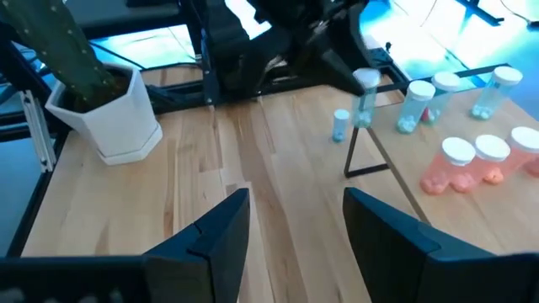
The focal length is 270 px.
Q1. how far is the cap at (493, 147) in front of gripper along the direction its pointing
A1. ~124 millimetres

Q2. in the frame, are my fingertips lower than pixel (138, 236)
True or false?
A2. false

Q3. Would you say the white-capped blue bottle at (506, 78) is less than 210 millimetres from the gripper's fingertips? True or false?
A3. false

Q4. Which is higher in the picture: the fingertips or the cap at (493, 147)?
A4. the cap at (493, 147)

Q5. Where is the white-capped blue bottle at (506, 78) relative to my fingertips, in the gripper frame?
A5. right 241 millimetres, up 27 millimetres, forward 208 millimetres

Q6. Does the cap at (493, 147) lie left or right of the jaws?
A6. right

